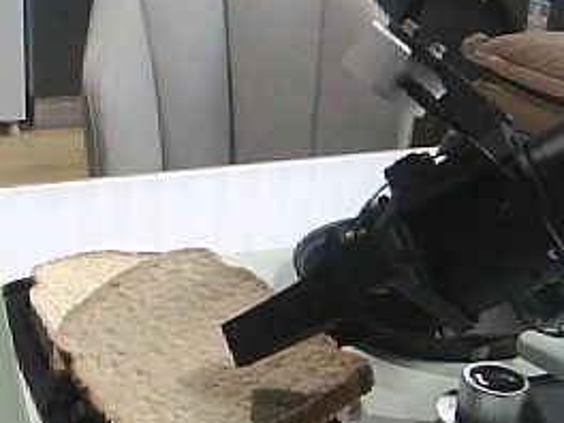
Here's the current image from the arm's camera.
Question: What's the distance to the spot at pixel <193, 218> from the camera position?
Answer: 873 mm

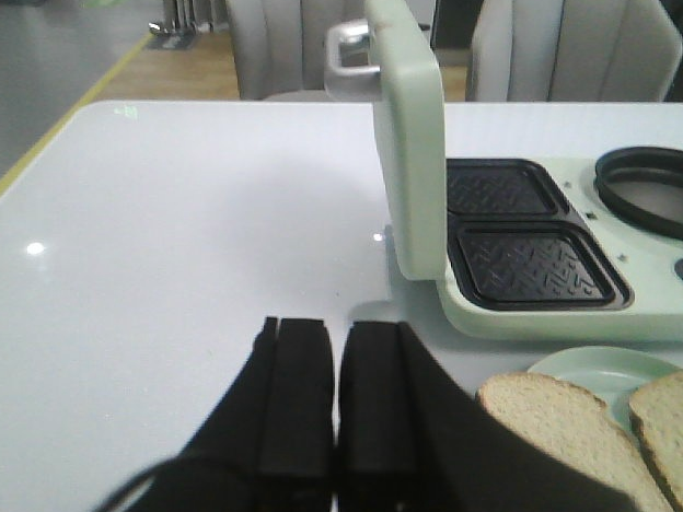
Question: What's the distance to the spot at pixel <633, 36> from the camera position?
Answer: 1220 mm

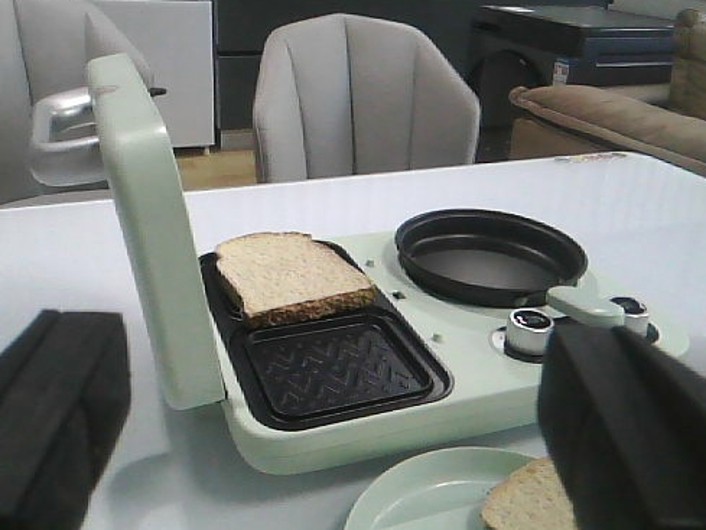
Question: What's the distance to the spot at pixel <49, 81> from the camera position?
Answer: 1575 mm

